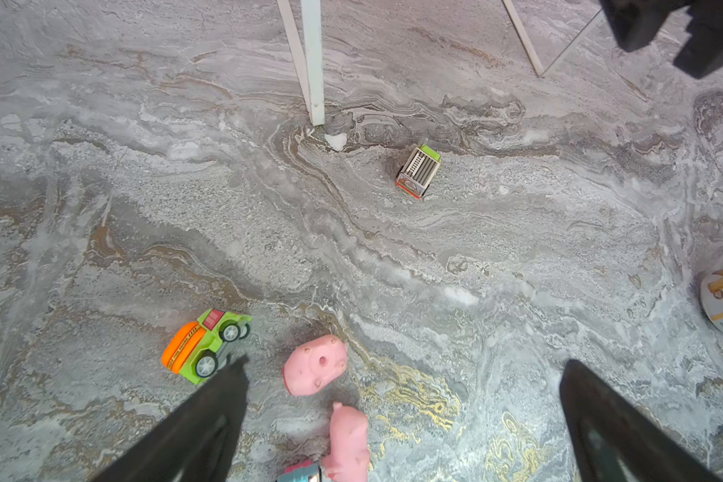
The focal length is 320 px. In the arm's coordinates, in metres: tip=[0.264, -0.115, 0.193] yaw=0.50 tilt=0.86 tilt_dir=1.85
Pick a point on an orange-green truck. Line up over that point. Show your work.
Orange-green truck: pixel (206, 345)
Spot straight below the gripper: (349, 345)
Gap right in the image ≈ -0.098 m
Gap up in the image ≈ 0.002 m
Image right, in the arm's axes = (cos(yaw), sin(yaw)) = (cos(0.50), sin(0.50)) = (0.878, 0.479)
Image up, in the arm's axes = (-sin(yaw), cos(yaw)) = (-0.479, 0.878)
Move = gap right × image right + gap up × image up = -0.098 × (0.878, 0.479) + 0.002 × (-0.479, 0.878) = (-0.087, -0.045) m
Target = tip + move = (0.264, -0.115) + (-0.087, -0.045) = (0.177, -0.160) m
Length of the move = √((-0.087)² + (-0.045)²) = 0.098 m
Lined up before moving (within 0.02 m)? 0.098 ≥ 0.02, so no
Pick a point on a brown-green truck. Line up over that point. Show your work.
Brown-green truck: pixel (418, 172)
Spot straight below the gripper: (349, 345)
Gap right in the image ≈ 0.050 m
Gap up in the image ≈ 0.130 m
Image right, in the arm's axes = (cos(yaw), sin(yaw)) = (cos(0.50), sin(0.50)) = (0.878, 0.479)
Image up, in the arm's axes = (-sin(yaw), cos(yaw)) = (-0.479, 0.878)
Move = gap right × image right + gap up × image up = 0.050 × (0.878, 0.479) + 0.130 × (-0.479, 0.878) = (-0.018, 0.138) m
Target = tip + move = (0.264, -0.115) + (-0.018, 0.138) = (0.246, 0.023) m
Length of the move = √((-0.018)² + 0.138²) = 0.139 m
Lined up before moving (within 0.02 m)? 0.139 ≥ 0.02, so no
